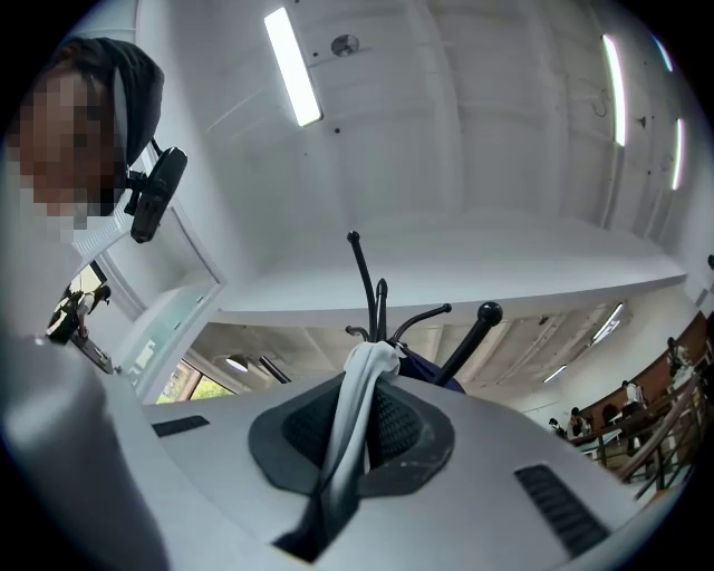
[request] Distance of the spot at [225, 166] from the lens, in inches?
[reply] ~56.2 inches
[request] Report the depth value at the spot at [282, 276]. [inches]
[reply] ~66.6 inches
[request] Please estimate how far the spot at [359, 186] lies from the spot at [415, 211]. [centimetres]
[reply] ~79.2 centimetres
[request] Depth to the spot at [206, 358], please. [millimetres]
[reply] ~3083 millimetres
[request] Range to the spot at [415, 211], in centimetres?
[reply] ~205.4 centimetres
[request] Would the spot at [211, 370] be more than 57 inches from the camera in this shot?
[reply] Yes
